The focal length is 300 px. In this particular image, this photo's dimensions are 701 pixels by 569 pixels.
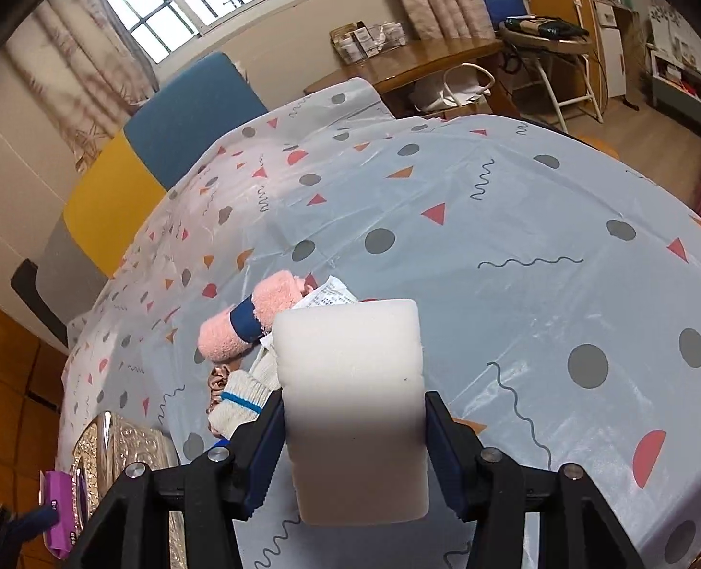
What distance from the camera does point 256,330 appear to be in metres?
0.261

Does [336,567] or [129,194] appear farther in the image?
[129,194]

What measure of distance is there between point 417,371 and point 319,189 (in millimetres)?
338

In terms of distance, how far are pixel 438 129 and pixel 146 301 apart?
65.0 centimetres

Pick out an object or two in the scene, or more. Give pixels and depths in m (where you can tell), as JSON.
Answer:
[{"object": "table", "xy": [528, 232], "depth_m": 0.217}, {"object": "purple box", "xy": [60, 510]}, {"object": "white sponge", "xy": [350, 405], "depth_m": 0.103}]

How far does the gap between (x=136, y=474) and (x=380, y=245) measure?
26.4cm

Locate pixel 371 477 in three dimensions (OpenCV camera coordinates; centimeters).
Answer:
(0.8, 7.5, 9.8)

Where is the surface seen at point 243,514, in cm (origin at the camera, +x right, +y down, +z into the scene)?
(-2.8, 5.7, 5.4)

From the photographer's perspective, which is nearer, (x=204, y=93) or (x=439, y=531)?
(x=439, y=531)

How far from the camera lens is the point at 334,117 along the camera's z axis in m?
0.562

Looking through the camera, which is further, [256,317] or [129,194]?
[129,194]

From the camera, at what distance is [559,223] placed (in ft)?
0.681

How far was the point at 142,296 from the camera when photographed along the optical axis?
56.2cm

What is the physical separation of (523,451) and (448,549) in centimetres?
7.5

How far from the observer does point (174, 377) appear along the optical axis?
31.2cm

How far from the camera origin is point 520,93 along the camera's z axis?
1.227 m

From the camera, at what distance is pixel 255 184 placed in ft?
1.358

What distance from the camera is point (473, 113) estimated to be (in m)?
0.699
